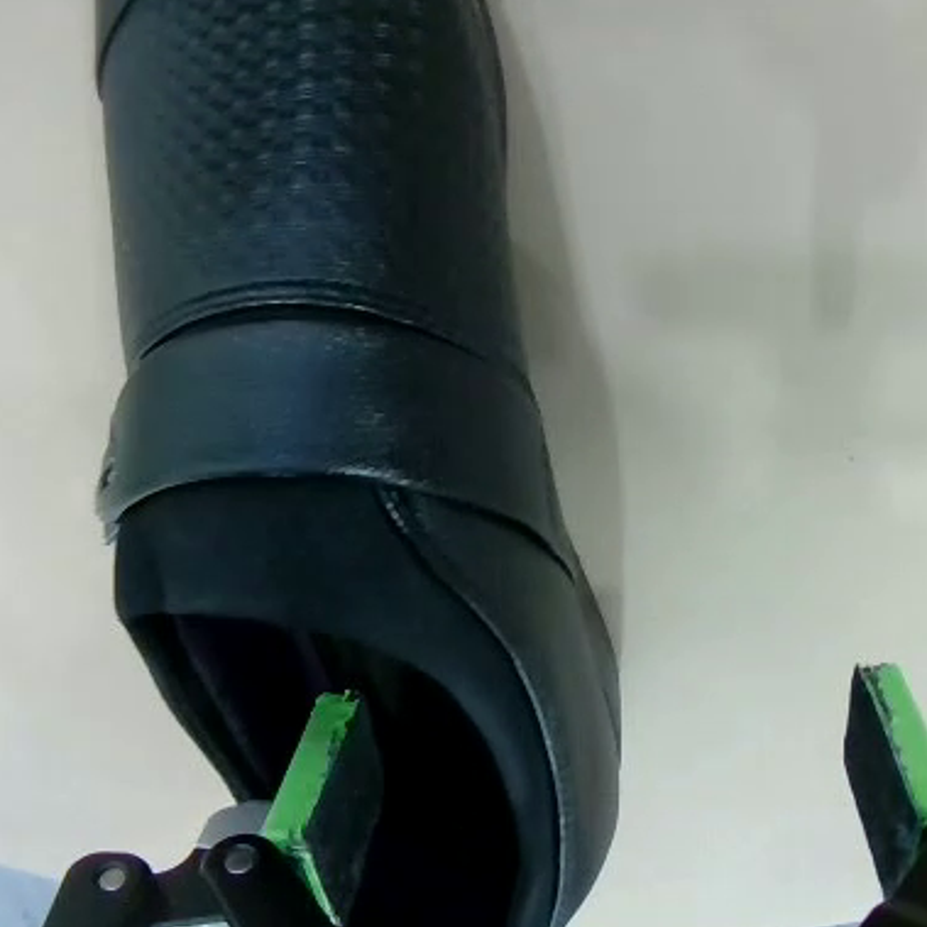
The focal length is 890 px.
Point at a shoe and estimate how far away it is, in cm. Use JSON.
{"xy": [309, 250], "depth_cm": 12.0}
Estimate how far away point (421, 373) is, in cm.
12.2
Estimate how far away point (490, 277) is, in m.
0.14
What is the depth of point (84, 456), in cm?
23.0
